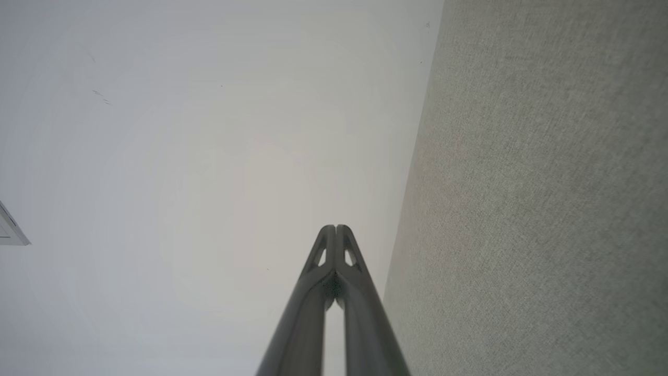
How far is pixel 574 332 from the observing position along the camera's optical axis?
12.8 cm

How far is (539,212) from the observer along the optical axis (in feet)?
0.49

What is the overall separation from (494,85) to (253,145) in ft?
1.61

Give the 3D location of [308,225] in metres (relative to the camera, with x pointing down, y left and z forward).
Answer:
(0.101, 0.065, 0.677)

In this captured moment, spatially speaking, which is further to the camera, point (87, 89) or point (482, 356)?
point (87, 89)

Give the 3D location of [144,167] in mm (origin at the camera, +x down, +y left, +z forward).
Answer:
(-44, 432, 579)

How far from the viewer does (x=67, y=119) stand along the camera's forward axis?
524 mm

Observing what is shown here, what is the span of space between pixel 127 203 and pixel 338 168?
0.52 metres

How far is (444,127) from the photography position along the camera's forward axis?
26.9cm

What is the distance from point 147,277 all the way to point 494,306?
2.761 feet

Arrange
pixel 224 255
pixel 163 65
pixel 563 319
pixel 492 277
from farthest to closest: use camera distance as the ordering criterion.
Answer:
pixel 224 255 → pixel 163 65 → pixel 492 277 → pixel 563 319

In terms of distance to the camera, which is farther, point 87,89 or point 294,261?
point 294,261

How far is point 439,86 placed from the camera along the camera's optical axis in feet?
0.94

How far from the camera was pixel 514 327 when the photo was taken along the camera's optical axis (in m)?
0.17

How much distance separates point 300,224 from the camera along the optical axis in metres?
0.67

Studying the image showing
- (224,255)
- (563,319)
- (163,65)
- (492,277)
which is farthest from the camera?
(224,255)

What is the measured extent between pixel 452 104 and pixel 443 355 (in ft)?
0.84

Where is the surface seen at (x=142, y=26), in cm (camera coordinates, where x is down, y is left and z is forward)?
(-30.1, 35.9, 46.7)

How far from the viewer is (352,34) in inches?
19.75

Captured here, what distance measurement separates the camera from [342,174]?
626 mm

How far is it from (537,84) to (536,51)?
0.02 m

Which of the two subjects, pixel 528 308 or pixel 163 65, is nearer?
pixel 528 308

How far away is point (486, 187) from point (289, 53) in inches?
17.98
